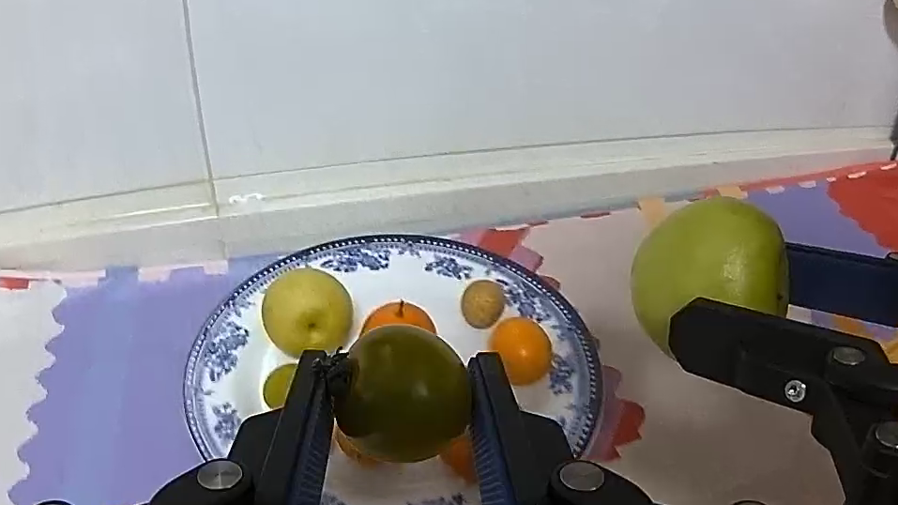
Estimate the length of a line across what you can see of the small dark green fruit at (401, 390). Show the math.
True size ≈ 2.7 cm
Endpoints: (401, 325), (401, 463)
Size in pixels = 463 - 325 = 138 px
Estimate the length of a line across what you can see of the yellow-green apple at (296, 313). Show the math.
True size ≈ 4.9 cm
Endpoints: (262, 320), (353, 302)
Size in pixels = sqrt((353 - 262)^2 + (320 - 302)^2) = 93 px
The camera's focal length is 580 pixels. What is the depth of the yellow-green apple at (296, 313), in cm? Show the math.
Depth = focal length * true size / size in pixels = 580 * 4.9 / 93 = 30.6 cm
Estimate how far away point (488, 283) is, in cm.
33.0
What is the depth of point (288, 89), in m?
0.34
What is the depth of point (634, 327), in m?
0.33
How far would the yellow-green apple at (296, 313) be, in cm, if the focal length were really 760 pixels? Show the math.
Depth = focal length * true size / size in pixels = 760 * 4.9 / 93 = 40.0 cm
